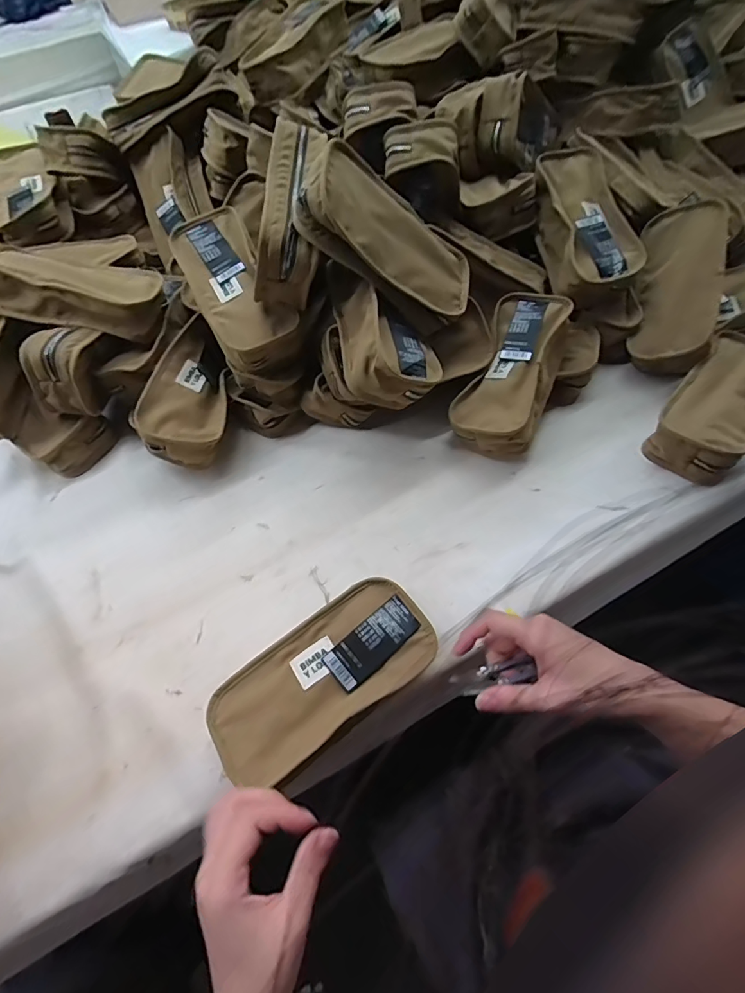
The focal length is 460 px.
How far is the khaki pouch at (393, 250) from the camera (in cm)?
45.8
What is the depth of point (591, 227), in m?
0.540
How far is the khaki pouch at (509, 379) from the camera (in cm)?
52.7
